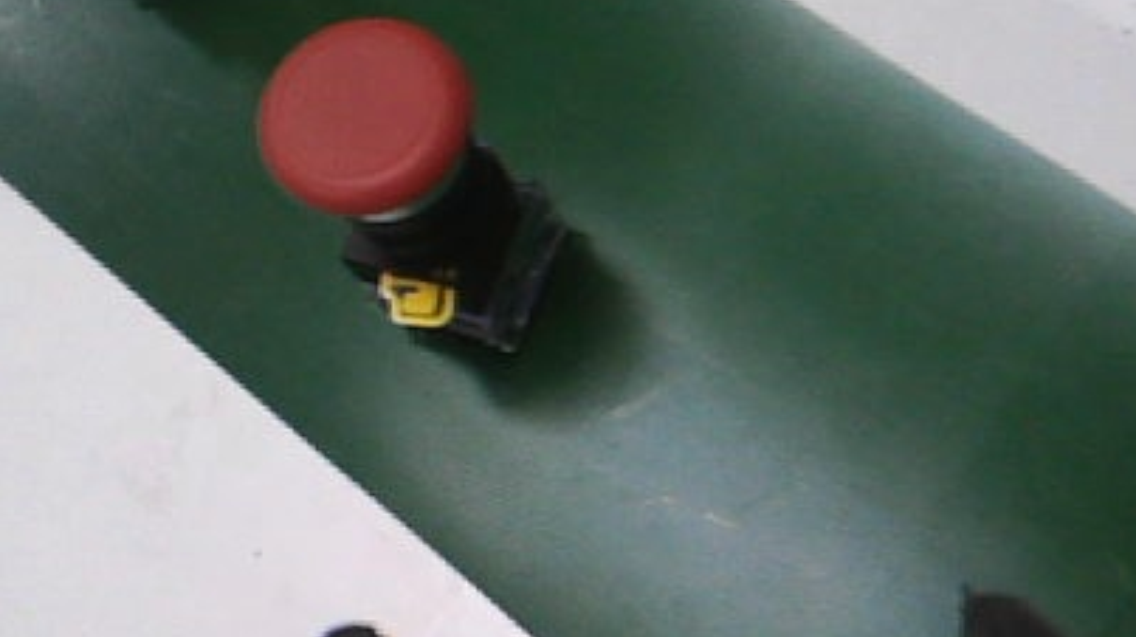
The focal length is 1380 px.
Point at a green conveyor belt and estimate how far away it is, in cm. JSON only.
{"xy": [852, 365], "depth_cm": 28.6}
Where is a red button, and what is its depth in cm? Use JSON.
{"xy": [370, 102], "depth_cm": 23.8}
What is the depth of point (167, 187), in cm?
32.5
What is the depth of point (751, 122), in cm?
30.7
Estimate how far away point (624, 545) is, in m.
0.282
